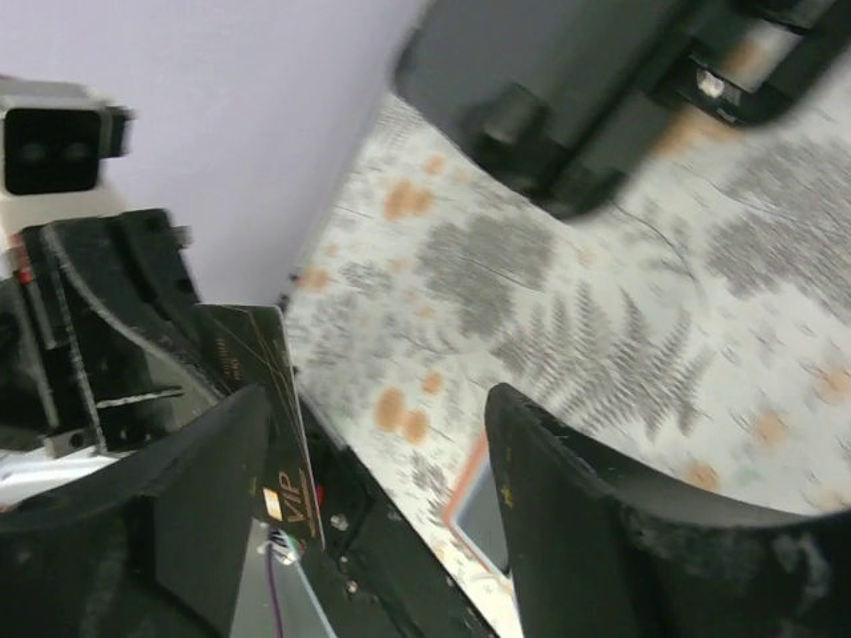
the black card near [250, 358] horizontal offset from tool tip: left 43 millimetres
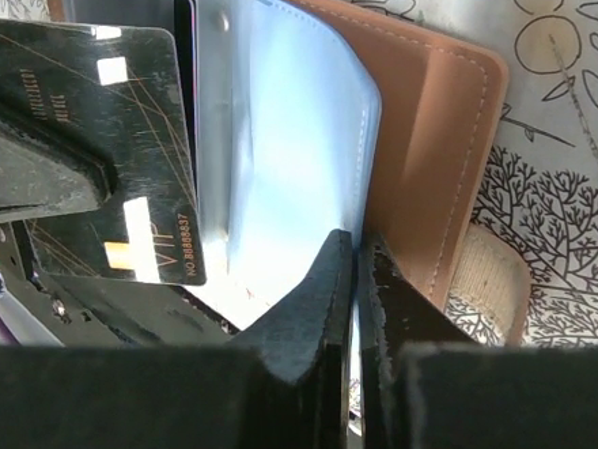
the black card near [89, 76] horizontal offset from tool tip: left 69 millimetres
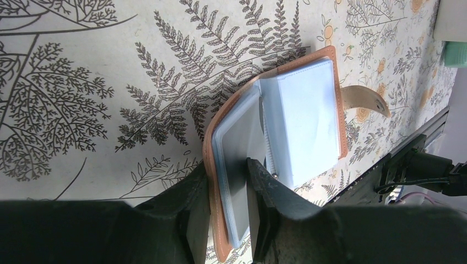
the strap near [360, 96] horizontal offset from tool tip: right 122 millimetres
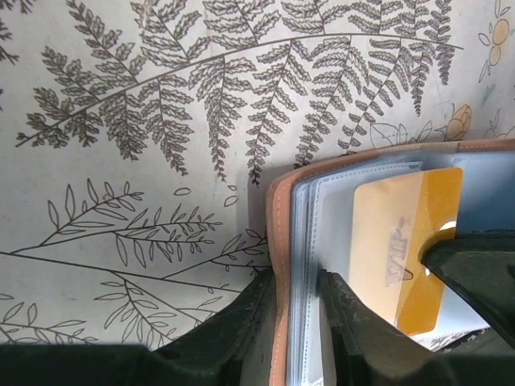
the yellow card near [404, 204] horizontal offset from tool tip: right 42 millimetres
